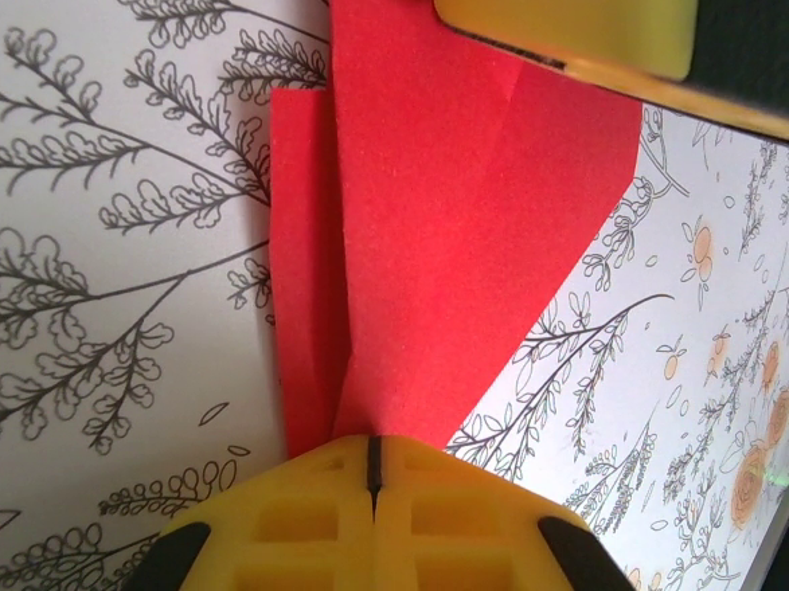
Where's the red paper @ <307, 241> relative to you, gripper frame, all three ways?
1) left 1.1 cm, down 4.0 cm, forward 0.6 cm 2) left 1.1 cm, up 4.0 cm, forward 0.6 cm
2
